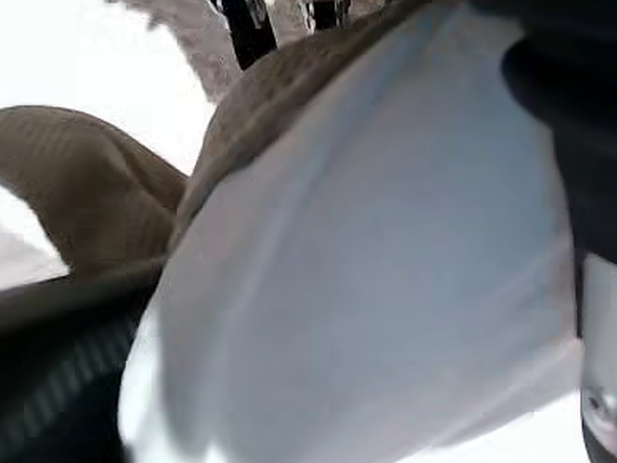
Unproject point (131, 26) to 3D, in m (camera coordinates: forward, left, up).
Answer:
(0.284, 0.099, 0.115)

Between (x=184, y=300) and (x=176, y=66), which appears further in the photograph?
(x=176, y=66)

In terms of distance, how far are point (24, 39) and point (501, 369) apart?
0.304 m

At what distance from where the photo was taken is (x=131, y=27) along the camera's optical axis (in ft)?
0.933

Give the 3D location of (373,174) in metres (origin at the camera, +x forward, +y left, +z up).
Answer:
(0.077, -0.010, 0.009)

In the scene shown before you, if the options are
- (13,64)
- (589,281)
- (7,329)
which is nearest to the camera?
(589,281)

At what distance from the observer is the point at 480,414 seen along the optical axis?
3.54 inches

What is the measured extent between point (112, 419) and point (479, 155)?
8.7cm

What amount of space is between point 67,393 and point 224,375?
0.103ft

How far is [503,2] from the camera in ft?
0.185

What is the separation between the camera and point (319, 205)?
80mm

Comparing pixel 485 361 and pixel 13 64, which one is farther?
pixel 13 64

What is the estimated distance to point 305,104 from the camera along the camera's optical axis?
8.1cm

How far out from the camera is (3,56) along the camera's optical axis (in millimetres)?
289

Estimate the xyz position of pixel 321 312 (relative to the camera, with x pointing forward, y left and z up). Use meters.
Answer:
(0.086, -0.002, -0.014)

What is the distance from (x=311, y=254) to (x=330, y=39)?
4.4 centimetres

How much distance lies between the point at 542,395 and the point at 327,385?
0.040 m

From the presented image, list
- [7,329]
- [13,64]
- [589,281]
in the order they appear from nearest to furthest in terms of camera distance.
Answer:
[589,281] < [7,329] < [13,64]

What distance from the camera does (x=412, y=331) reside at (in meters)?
0.084

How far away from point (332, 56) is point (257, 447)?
7.3 cm

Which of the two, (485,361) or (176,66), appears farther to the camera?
(176,66)

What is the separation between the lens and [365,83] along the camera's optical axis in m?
0.076

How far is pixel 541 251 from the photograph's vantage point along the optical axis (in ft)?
0.247
